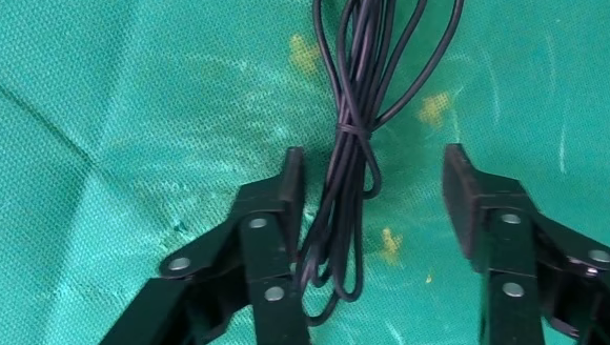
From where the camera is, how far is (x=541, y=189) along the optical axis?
0.653 ft

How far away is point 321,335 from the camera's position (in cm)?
19.0

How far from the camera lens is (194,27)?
0.489 feet

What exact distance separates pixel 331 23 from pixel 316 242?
78mm

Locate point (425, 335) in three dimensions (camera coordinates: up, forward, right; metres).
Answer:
(-0.072, 0.203, 0.054)

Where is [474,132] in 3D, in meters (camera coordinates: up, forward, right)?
(0.017, 0.184, 0.070)

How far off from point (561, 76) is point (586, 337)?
12.7 cm

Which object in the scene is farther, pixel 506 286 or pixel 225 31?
pixel 225 31

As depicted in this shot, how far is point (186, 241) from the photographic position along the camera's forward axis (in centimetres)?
16.5

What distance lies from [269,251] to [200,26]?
0.270 feet

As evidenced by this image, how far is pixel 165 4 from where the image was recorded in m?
0.15

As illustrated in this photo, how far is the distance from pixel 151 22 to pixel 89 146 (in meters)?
0.04

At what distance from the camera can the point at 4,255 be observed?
154 millimetres

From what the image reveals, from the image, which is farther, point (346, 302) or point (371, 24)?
point (346, 302)

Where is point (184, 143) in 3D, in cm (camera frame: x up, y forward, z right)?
(1.0, 15.7, -4.0)

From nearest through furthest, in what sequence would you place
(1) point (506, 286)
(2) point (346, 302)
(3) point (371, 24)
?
(1) point (506, 286) → (3) point (371, 24) → (2) point (346, 302)

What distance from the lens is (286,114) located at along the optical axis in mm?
163

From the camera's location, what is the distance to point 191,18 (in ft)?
0.49

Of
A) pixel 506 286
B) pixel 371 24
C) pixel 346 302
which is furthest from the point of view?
pixel 346 302

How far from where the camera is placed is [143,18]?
145 millimetres

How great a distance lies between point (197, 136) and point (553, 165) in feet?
0.51

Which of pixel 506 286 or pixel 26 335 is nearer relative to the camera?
pixel 506 286

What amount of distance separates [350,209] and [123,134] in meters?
0.08
